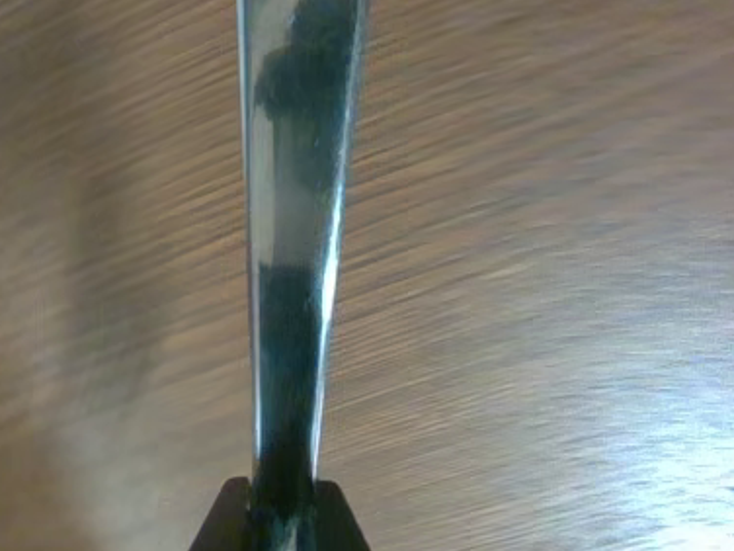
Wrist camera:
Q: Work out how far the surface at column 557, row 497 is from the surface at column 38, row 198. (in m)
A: 0.161 m
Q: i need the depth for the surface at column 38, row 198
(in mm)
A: 158 mm
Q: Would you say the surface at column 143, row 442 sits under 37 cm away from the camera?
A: Yes
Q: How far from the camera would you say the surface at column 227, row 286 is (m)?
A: 0.164 m
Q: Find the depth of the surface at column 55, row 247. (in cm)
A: 16.1 cm
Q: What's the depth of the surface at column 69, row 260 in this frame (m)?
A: 0.162 m
